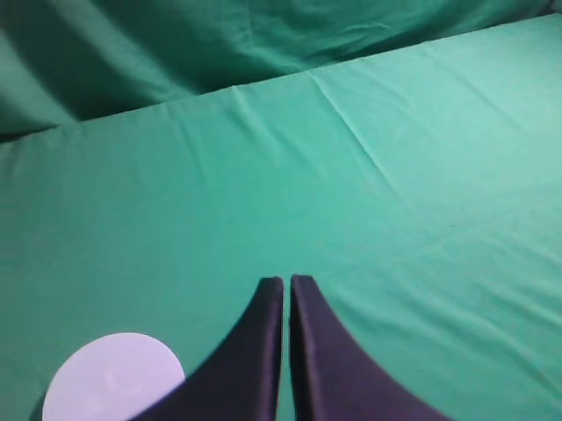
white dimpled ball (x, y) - White dimpled ball not visible
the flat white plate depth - 0.390 m
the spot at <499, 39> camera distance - 0.771 m
